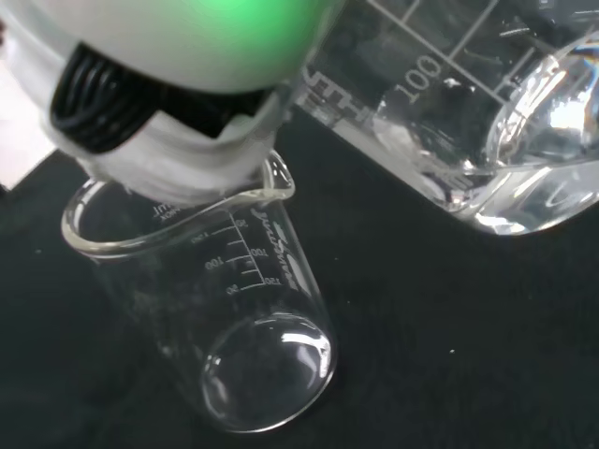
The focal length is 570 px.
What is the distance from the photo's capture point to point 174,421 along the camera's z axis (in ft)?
0.77

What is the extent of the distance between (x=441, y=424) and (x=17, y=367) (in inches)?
8.35

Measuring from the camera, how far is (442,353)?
0.729 ft

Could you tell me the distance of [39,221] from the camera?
1.356 feet

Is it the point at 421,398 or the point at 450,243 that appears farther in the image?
the point at 450,243

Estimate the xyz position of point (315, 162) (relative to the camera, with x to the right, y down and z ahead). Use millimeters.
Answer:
(9, -41, 365)

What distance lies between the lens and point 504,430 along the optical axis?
191 millimetres

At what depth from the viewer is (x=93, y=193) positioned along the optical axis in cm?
20.8

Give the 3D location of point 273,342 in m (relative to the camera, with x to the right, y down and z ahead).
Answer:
(-0.012, 0.051, 0.248)

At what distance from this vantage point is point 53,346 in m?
0.30

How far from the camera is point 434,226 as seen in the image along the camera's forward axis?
0.28m

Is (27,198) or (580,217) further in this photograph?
(27,198)

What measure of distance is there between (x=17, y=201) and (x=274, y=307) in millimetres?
295

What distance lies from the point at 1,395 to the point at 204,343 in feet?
0.36

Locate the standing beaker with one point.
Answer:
[211, 318]

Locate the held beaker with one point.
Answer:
(495, 139)

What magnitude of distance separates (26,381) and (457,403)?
203 mm

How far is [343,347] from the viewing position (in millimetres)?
238

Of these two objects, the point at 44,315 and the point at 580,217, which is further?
the point at 44,315
